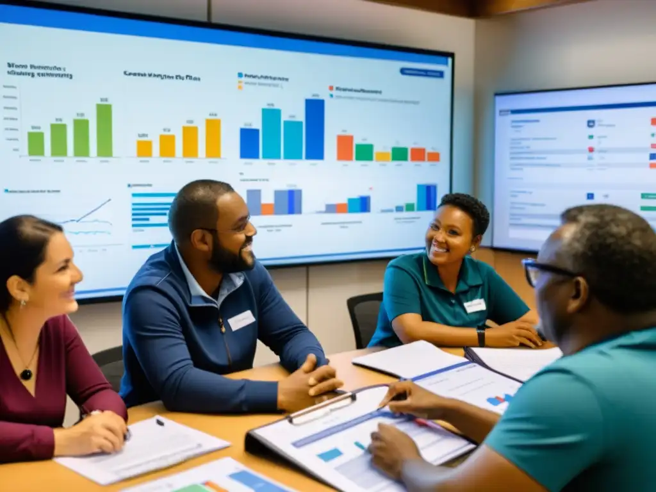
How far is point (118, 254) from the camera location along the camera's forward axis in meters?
2.90

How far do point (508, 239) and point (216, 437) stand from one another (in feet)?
9.53

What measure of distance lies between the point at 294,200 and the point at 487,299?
118 cm

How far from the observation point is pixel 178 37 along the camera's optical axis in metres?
2.98

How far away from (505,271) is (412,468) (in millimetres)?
3036

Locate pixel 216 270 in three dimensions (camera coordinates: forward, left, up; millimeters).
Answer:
(2137, 354, -76)

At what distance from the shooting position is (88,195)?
110 inches

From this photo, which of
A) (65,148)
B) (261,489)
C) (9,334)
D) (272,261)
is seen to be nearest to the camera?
(261,489)

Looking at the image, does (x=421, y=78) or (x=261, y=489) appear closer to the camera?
(x=261, y=489)

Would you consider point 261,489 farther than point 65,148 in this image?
No

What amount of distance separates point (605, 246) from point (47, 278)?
125cm

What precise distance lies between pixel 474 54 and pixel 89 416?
11.4 feet

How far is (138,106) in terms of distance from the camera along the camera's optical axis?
2.90 m

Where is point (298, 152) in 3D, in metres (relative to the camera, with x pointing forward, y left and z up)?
(3.45, 0.15, 0.48)

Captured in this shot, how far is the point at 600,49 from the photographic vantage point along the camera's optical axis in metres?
3.67

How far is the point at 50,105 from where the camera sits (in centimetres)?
266

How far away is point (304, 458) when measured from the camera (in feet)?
4.58

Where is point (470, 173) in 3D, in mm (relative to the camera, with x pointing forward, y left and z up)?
(4328, -919, 465)

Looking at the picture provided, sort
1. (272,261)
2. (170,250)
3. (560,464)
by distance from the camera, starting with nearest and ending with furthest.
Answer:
(560,464), (170,250), (272,261)

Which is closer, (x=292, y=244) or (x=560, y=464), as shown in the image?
(x=560, y=464)

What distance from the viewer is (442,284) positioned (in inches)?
104

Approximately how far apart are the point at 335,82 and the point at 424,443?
2414 mm

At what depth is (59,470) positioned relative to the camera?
140 centimetres
